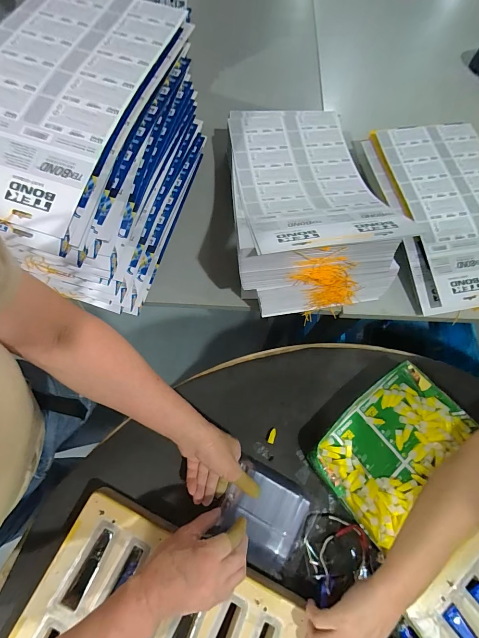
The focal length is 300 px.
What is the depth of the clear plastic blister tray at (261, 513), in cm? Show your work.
Edges: (289, 479), (248, 561)
True size ≈ 13.6 cm
Size in the image = √((289 − 248)² + (561 − 479)²) = 92 px
Depth = focal length × true size / size in the image = 300 × 13.6 / 92 = 44.3 cm
